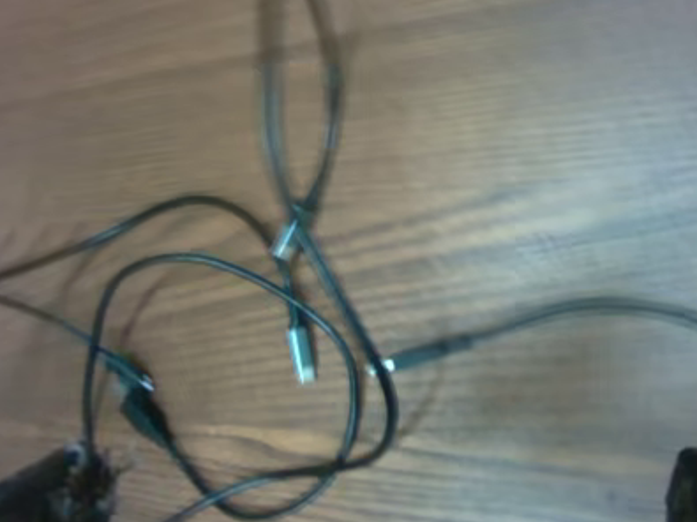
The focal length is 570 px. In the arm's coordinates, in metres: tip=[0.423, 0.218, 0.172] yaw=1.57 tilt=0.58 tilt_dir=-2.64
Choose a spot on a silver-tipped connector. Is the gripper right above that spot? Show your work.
Silver-tipped connector: at (299, 337)
Going straight down, the gripper lands at: (515, 367)
Gap right in the image ≈ -0.111 m
Gap up in the image ≈ 0.012 m
Image right, in the arm's axes = (cos(yaw), sin(yaw)) = (cos(1.57), sin(1.57)) = (0.001, 1.000)
Image up, in the arm's axes = (-sin(yaw), cos(yaw)) = (-1.000, 0.001)
Move = gap right × image right + gap up × image up = -0.111 × (0.001, 1.000) + 0.012 × (-1.000, 0.001) = (-0.012, -0.111) m
New position = tip + move = (0.423, 0.218) + (-0.012, -0.111) = (0.411, 0.107) m
Distance to move = √((-0.012)² + (-0.111)²) = 0.112 m
Lined up (within 0.02 m)? 0.112 ≥ 0.02, so no
